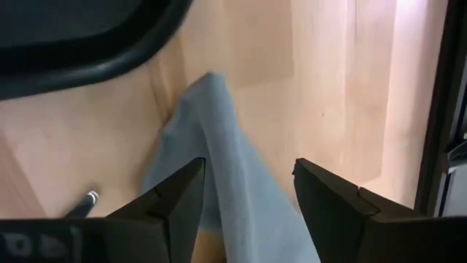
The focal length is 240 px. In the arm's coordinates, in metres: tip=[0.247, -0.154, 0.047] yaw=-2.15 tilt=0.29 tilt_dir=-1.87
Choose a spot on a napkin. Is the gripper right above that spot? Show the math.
Napkin: at (220, 147)
Going straight down, the gripper lands at: (223, 134)
Offset right in the picture ~ -0.003 m
Offset up in the picture ~ -0.009 m
Picture right, in the arm's axes = (cos(yaw), sin(yaw)) = (cos(-2.15), sin(-2.15)) = (-0.547, -0.837)
Picture up, in the arm's axes = (-sin(yaw), cos(yaw)) = (0.837, -0.547)
Move = offset right * picture right + offset up * picture up = -0.003 * (-0.547, -0.837) + (-0.009) * (0.837, -0.547) = (-0.006, 0.007) m
New position = tip + move = (0.247, -0.154) + (-0.006, 0.007) = (0.241, -0.147) m
Distance to move = sqrt((-0.006)**2 + 0.007**2) = 0.009 m
Lined up (within 0.02 m)? 0.009 < 0.02, so yes
